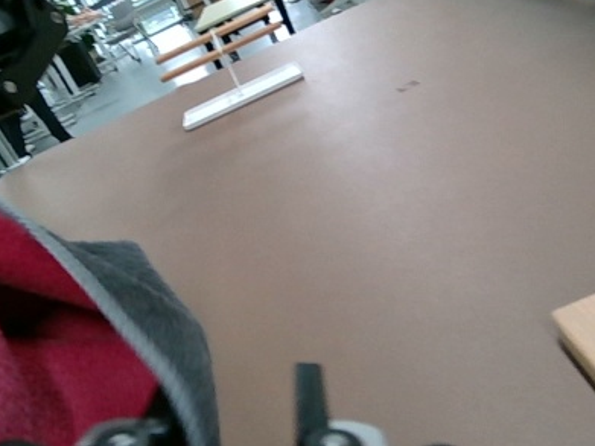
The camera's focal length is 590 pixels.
1. Find the depth of pixel (443, 352). Give it in metres. Return JSON.
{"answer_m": 0.378}
2. Find the depth of the cloth at (52, 347). Give it in metres. Return JSON.
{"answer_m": 0.190}
3. Find the depth of pixel (536, 267). Give it in metres. Return JSON.
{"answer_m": 0.407}
4. Find the depth of pixel (431, 37). Give it in metres. Return JSON.
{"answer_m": 0.951}
5. Find the depth of pixel (521, 335). Give it in metres. Return JSON.
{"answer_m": 0.363}
6. Find the depth of pixel (111, 387). Give it in metres. Return JSON.
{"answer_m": 0.191}
